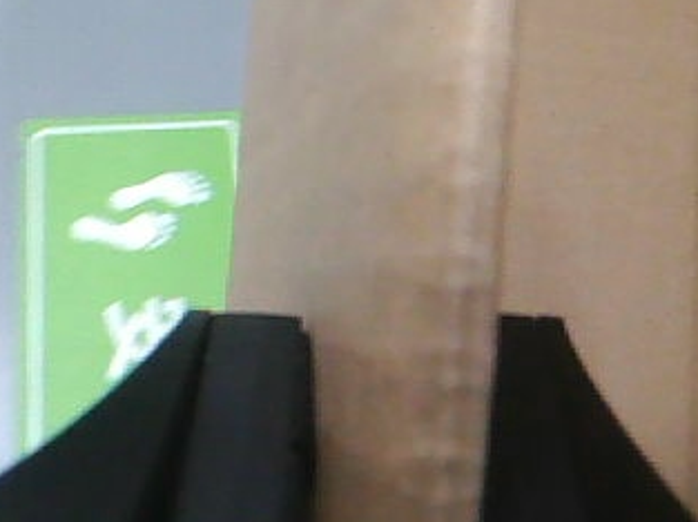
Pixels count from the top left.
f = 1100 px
the point at (411, 447) or the point at (320, 43) nearer to camera
(A) the point at (411, 447)
(B) the point at (320, 43)

(A) the point at (411, 447)

Give me the depth of the point at (451, 121).
(A) 10 centimeters
(B) 5 centimeters

(A) 10 centimeters

Distance of the point at (516, 445) from the lens?
(A) 10 centimeters
(B) 29 centimeters
(C) 17 centimeters

(A) 10 centimeters

The point at (440, 433) is how far from the camera?
(A) 27 centimeters
(B) 5 centimeters
(C) 9 centimeters
(D) 16 centimeters

(C) 9 centimeters

Tell me the distance from the viewpoint to the point at (391, 16).
(A) 43 centimeters
(B) 11 centimeters
(C) 22 centimeters
(D) 85 centimeters

(B) 11 centimeters

Compute the depth of the point at (607, 275) in camera coordinates.
(A) 23 centimeters
(B) 47 centimeters
(C) 33 centimeters

(C) 33 centimeters

